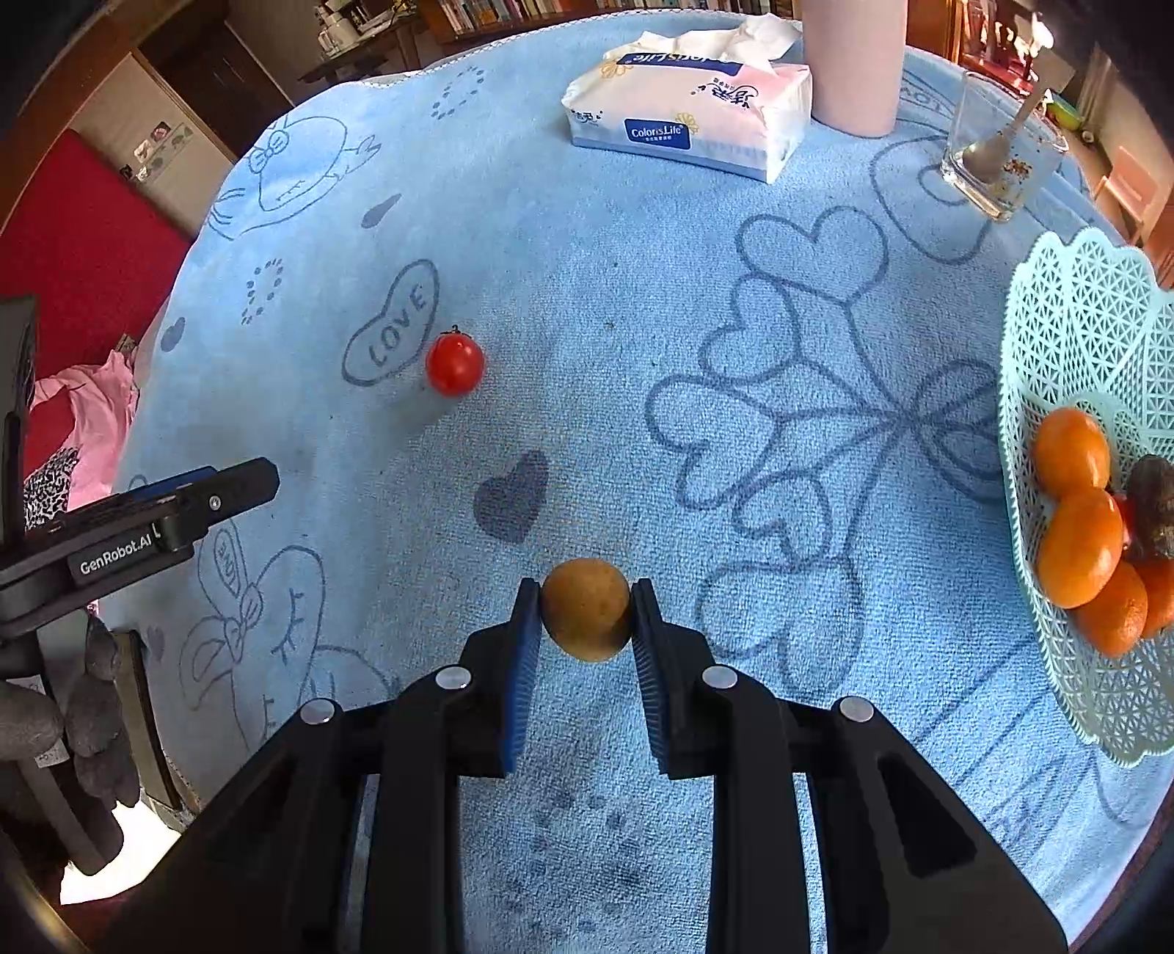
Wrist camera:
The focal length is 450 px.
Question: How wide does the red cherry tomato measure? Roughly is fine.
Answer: About 26mm.

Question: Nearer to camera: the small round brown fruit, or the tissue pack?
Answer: The small round brown fruit, it seems.

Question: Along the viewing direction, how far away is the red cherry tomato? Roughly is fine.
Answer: Roughly 176mm.

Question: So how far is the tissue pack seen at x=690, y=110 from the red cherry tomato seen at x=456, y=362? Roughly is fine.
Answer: Best guess: 168mm.

